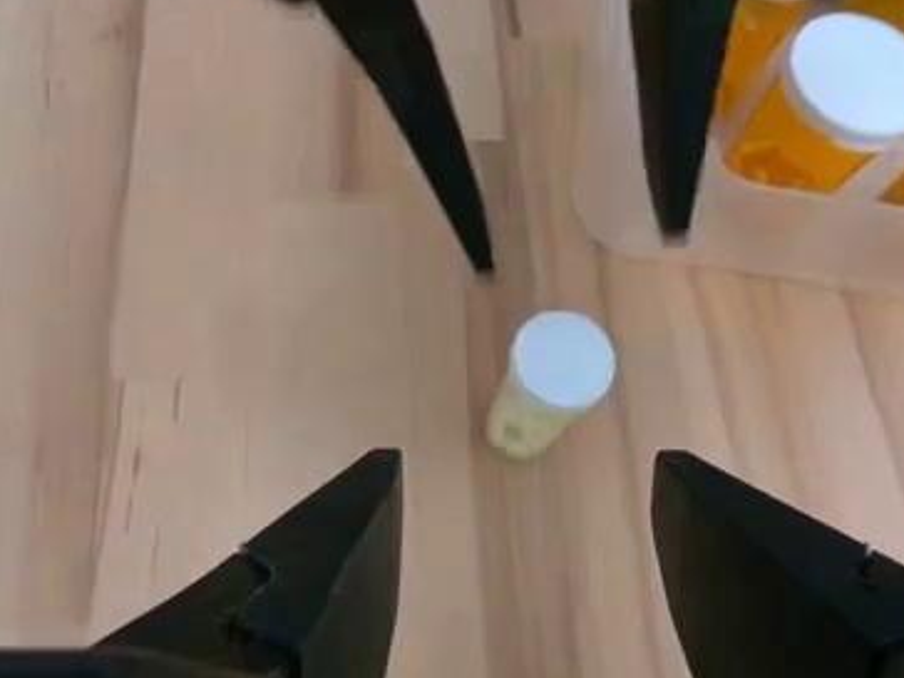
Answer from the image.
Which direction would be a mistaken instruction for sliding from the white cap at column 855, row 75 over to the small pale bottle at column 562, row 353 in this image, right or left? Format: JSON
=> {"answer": "right"}
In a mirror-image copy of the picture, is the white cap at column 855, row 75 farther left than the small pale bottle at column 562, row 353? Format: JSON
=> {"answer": "yes"}
